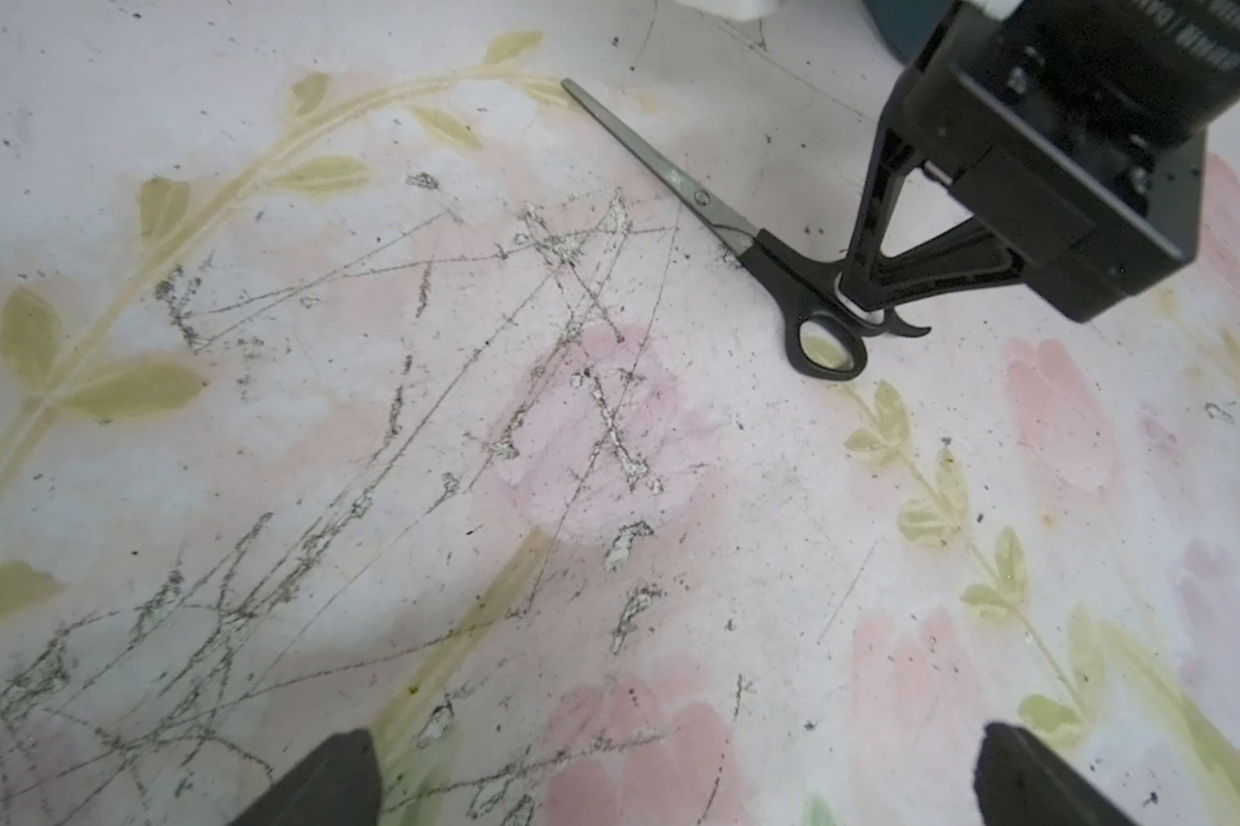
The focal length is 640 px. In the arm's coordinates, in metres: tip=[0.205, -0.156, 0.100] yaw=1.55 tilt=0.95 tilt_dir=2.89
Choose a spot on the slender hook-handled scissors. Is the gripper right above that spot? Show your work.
Slender hook-handled scissors: pixel (793, 276)
Going straight down, the gripper lands at: (582, 754)
Offset right in the picture ≈ 0.068 m
Offset up in the picture ≈ 0.149 m
Picture right, in the arm's axes = (cos(yaw), sin(yaw)) = (cos(1.55), sin(1.55)) = (0.021, 1.000)
Picture up, in the arm's axes = (-sin(yaw), cos(yaw)) = (-1.000, 0.021)
Move = offset right · picture right + offset up · picture up = 0.068 · (0.021, 1.000) + 0.149 · (-1.000, 0.021) = (-0.148, 0.071) m
Target = tip + move = (0.205, -0.156) + (-0.148, 0.071) = (0.057, -0.085) m
Distance to move = √((-0.148)² + 0.071²) = 0.164 m
Lined up (within 0.02 m)? 0.164 ≥ 0.02, so no
